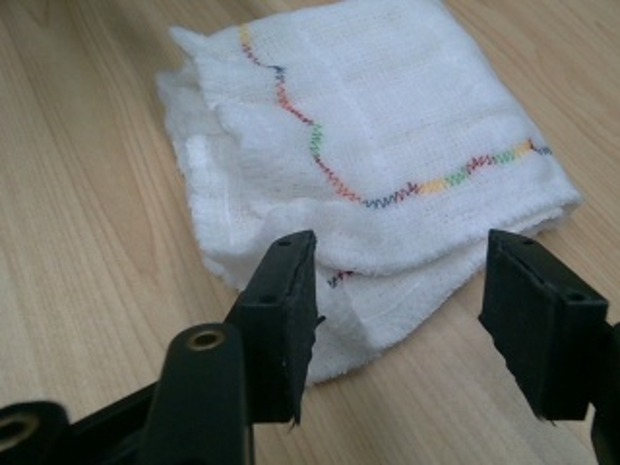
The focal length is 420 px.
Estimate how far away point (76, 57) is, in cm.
18.8
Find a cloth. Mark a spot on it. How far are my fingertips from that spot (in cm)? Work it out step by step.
Where the fingertips would meet: pixel (398, 256), depth ≈ 11.2 cm
Cloth: pixel (353, 132), depth ≈ 15.8 cm
Ahead = object depth - fingertip depth = 15.8 - 11.2 = 4.6 cm
Right of the fingertips ≈ -1.3 cm
Down from the fingertips ≈ -4.4 cm
Straight-line distance = √(ahead² + right² + down²) = √(4.6² + (-1.3)² + (-4.4)²) = 6.5 cm
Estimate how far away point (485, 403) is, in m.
0.14
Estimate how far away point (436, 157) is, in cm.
16.0
